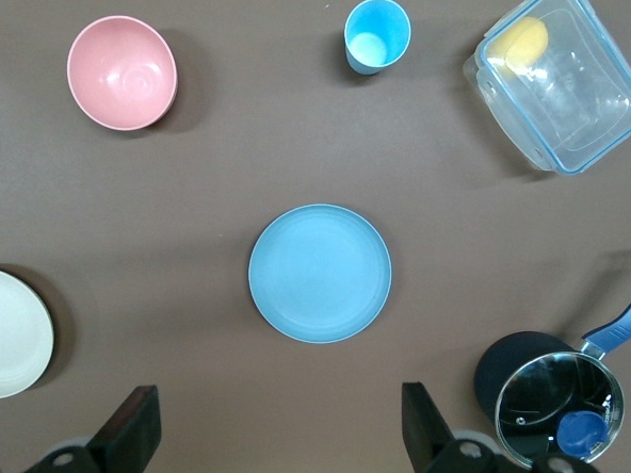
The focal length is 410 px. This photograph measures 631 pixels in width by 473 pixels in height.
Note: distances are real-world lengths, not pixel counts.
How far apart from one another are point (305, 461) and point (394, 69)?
23.34 inches

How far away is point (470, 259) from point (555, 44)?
0.964ft

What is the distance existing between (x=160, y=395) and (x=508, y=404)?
509 millimetres

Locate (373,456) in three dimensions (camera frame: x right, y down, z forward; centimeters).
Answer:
(8.9, 34.0, 63.2)

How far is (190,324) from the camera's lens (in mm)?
601

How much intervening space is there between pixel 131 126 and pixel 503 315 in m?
0.587

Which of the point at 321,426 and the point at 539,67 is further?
the point at 321,426

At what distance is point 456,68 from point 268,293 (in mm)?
407

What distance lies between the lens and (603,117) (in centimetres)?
52.5

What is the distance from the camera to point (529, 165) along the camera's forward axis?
583 millimetres

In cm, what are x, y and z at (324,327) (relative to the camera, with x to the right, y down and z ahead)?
(1.3, 13.2, 59.9)

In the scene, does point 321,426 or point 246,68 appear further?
point 321,426

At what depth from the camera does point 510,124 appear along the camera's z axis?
1.764 ft

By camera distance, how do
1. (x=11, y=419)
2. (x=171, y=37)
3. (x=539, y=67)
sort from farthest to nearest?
(x=11, y=419)
(x=171, y=37)
(x=539, y=67)

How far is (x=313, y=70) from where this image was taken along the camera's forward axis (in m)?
0.562

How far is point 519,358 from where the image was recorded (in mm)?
555

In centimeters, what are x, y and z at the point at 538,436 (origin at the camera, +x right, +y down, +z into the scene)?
(31.6, 28.4, 58.2)

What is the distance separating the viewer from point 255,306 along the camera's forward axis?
0.600m

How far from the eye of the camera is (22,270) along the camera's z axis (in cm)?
58.4

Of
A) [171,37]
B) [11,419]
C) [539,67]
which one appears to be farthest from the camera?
[11,419]

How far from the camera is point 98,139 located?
0.567 m

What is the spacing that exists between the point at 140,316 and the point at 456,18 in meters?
0.610
